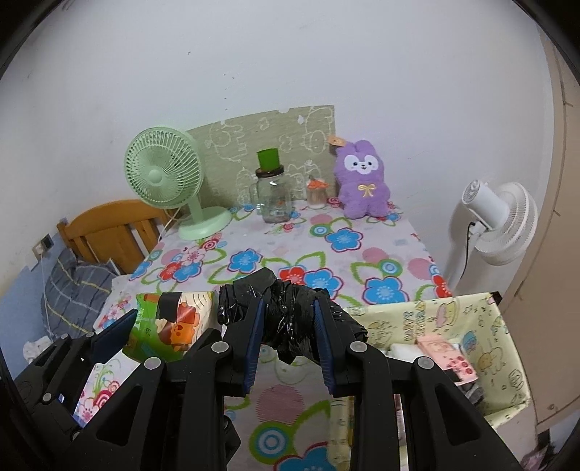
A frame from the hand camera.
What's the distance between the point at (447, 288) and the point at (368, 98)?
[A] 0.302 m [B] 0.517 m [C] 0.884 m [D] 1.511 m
B
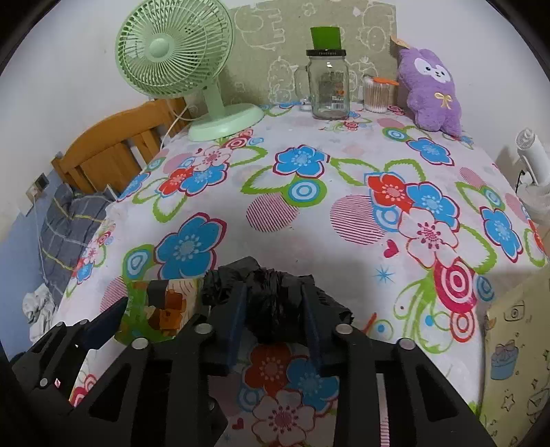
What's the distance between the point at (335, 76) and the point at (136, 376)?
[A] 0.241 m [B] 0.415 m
B
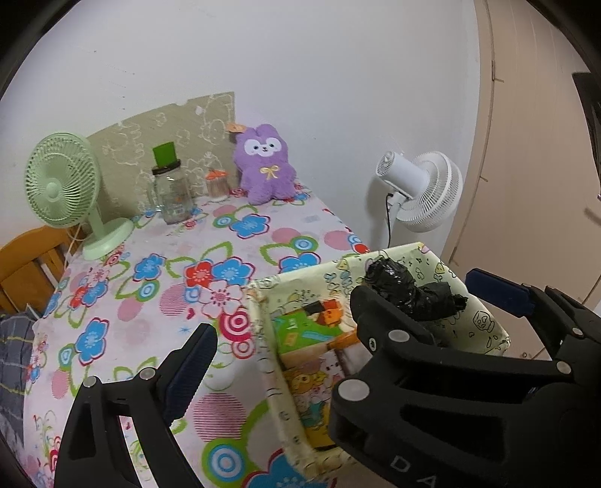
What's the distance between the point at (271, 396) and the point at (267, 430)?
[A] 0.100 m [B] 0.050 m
A
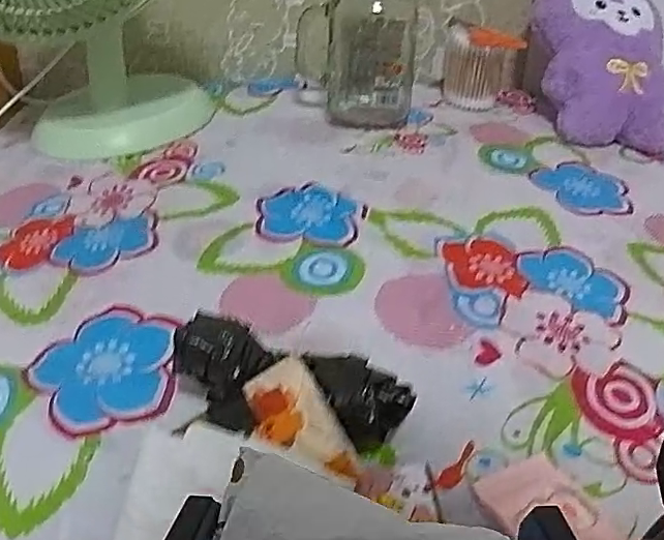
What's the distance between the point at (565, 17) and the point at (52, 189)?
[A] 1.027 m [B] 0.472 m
B
